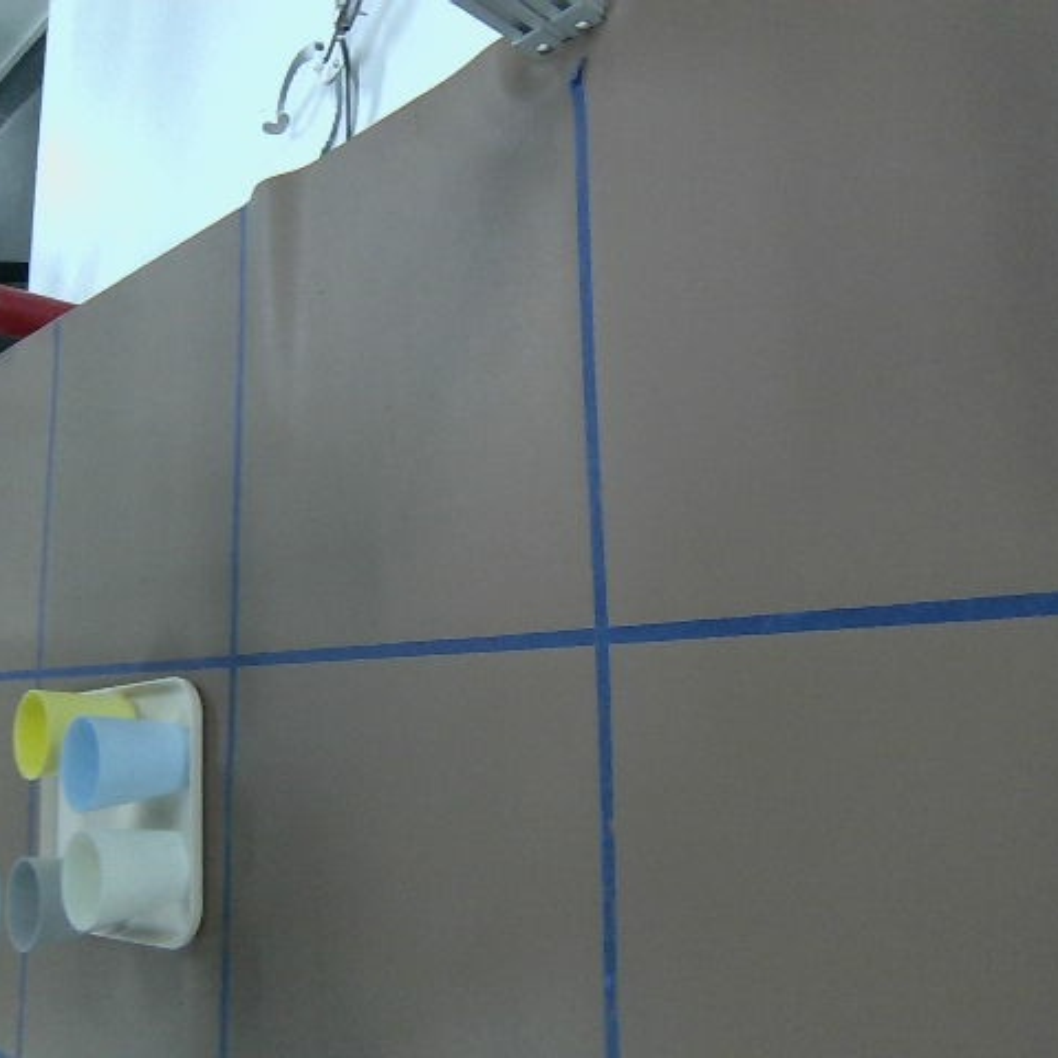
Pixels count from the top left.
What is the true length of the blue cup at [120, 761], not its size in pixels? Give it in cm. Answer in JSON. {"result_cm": 9.9}
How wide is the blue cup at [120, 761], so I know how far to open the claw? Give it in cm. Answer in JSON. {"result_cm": 6.6}
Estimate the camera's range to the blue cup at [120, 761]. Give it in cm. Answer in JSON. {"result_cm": 80.0}
